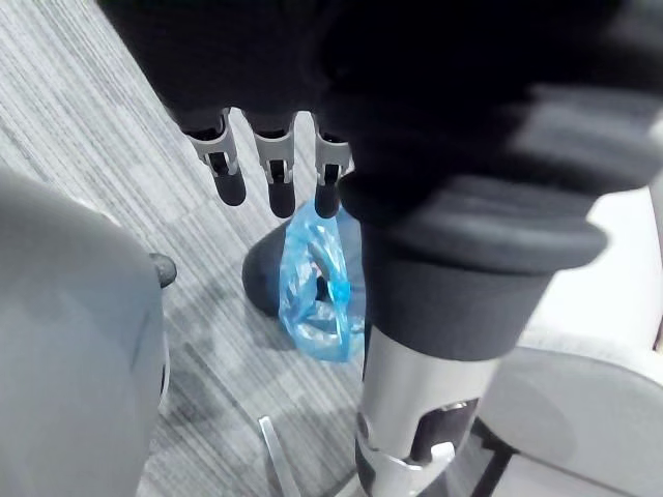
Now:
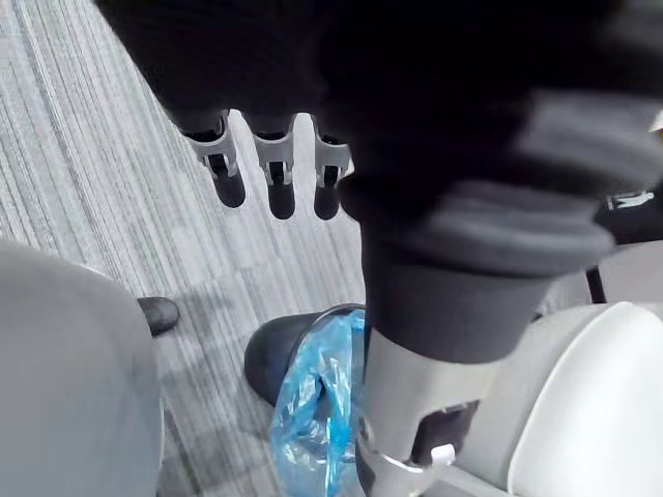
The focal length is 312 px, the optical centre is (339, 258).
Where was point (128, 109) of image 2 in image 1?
[40, 47]
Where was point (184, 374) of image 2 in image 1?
[190, 307]
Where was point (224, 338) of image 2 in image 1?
[217, 267]
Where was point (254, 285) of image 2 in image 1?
[232, 212]
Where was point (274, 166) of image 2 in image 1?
on the gripper
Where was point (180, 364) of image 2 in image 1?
[183, 300]
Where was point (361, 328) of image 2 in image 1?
hidden
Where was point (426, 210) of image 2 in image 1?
on the gripper
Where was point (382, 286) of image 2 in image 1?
on the gripper
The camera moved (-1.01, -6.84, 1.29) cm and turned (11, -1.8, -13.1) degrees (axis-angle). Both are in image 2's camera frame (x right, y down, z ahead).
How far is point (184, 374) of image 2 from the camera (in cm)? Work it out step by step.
Match in image 1: (190, 307)
Lens distortion: small
Corrected for the turn = (190, 307) rotated by (-11, 1.8, 13.1) degrees = (182, 334)
Shift in y = 334 - 374 = -40 px
Pixels from centre = 334 - 258 = 76 px
Depth = (focal length · move down - pixels from centre · move ahead) / shift = (312 · (-6.84) - 76 · 1.29) / (-40) = (-2134.08 - 98.04) / (-40) = -2232.12 / (-40) = 55.8 cm
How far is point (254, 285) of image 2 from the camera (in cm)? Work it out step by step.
Match in image 1: (232, 212)
Lens distortion: small
Corrected for the turn = (232, 212) rotated by (-11, 1.8, 13.1) degrees = (251, 251)
Shift in y = 251 - 285 = -34 px
Pixels from centre = 251 - 258 = -7 px
Depth = (focal length · move down - pixels from centre · move ahead) / shift = (312 · (-6.84) - (-7) · 1.29) / (-34) = (-2134.08 - (-9.03)) / (-34) = -2125.05 / (-34) = 62.5 cm
